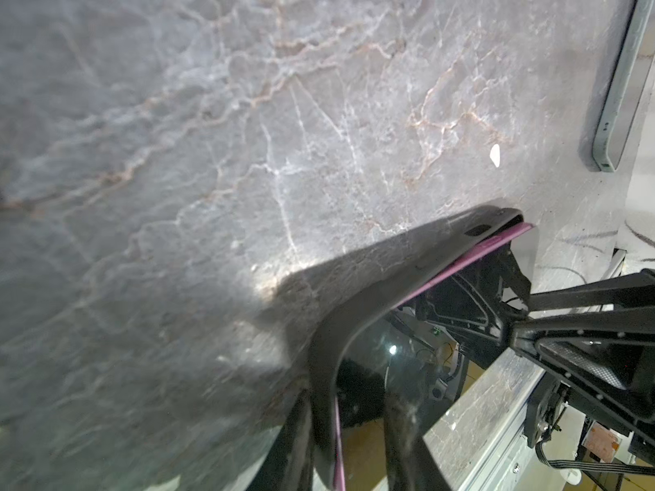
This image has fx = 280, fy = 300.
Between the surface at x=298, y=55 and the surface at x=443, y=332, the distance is 0.114 meters.
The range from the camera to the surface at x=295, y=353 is 0.091 meters.
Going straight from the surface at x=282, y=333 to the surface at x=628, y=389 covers 0.181 meters.
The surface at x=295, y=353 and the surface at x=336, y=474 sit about 0.037 meters from each other.
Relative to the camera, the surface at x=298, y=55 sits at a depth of 0.070 meters.
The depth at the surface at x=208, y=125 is 0.063 meters.
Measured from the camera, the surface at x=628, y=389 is 0.132 meters away.
